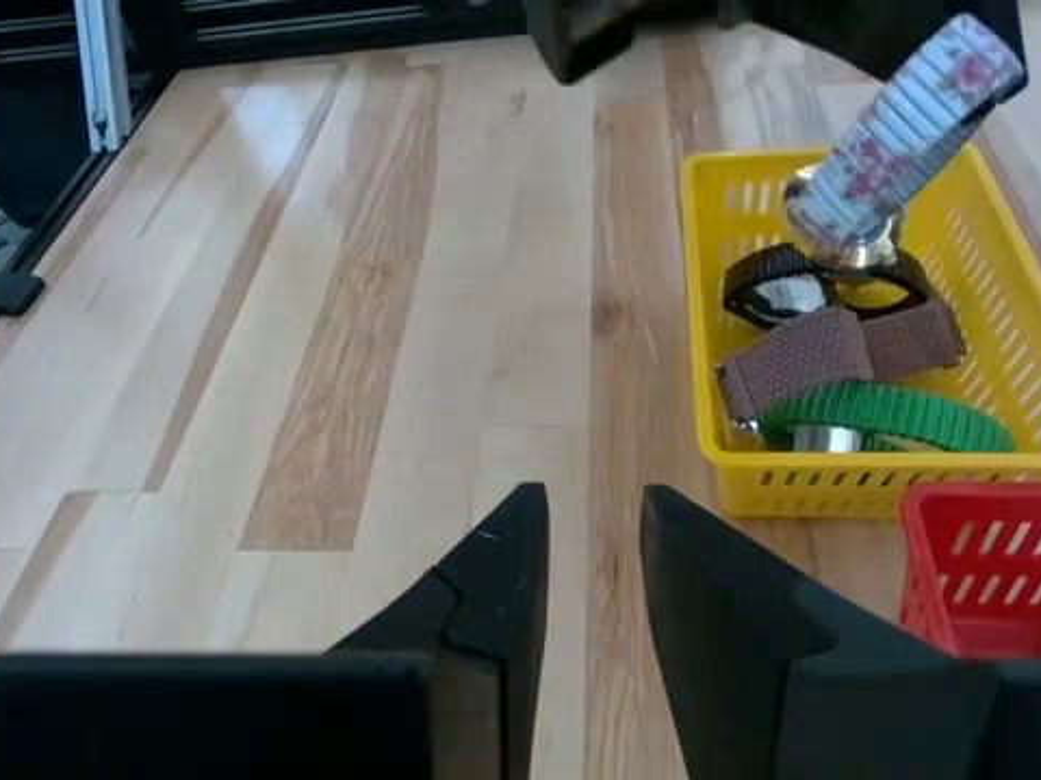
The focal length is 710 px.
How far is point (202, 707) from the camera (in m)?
0.036
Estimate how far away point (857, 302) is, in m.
0.276
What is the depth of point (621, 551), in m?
0.248
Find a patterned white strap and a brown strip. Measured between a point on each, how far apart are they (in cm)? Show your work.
Patterned white strap: pixel (909, 131), depth ≈ 18.3 cm
Brown strip: pixel (820, 356), depth ≈ 21.0 cm
Difference across the image ≈ 5.9 cm
Depth difference = 21.0 - 18.3 = 2.7 cm
Straight-line distance = sqrt(difference across the image^2 + depth difference^2) = sqrt(5.9^2 + 2.7^2) = 6.5 cm
